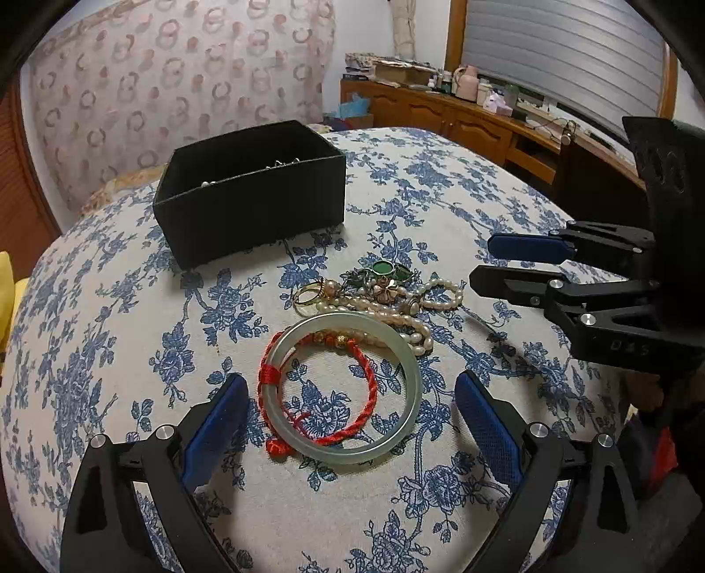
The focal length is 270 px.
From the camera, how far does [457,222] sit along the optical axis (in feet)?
0.708

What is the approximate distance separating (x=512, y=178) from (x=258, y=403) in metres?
0.400

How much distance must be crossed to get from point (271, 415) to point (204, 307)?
3.32 inches

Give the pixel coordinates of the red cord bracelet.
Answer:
[348, 397]

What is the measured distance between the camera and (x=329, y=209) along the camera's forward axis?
18.8 cm

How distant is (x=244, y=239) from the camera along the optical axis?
173 mm

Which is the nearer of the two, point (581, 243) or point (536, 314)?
point (581, 243)

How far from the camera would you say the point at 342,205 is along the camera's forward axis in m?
0.190

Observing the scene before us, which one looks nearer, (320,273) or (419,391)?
(419,391)

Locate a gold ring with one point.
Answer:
(309, 293)

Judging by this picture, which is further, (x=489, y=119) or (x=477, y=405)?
(x=489, y=119)

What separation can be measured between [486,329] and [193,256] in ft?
0.641

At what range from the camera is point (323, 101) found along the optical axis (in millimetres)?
1751

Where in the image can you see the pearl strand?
(397, 318)

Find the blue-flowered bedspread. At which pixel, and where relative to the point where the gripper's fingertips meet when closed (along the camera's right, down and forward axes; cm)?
(441,185), offset (9.6, -15.7, 13.1)

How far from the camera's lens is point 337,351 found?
13.5 cm

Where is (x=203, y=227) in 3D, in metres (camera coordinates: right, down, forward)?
(-0.095, -0.046, 0.150)

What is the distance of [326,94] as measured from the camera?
1.747 meters

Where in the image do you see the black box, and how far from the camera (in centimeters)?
(251,194), 15.1 centimeters

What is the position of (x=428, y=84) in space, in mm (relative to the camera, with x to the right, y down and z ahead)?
(506, -1415, 1312)

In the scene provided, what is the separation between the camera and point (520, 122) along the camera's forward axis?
3.304 feet

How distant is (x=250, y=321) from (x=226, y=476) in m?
0.084
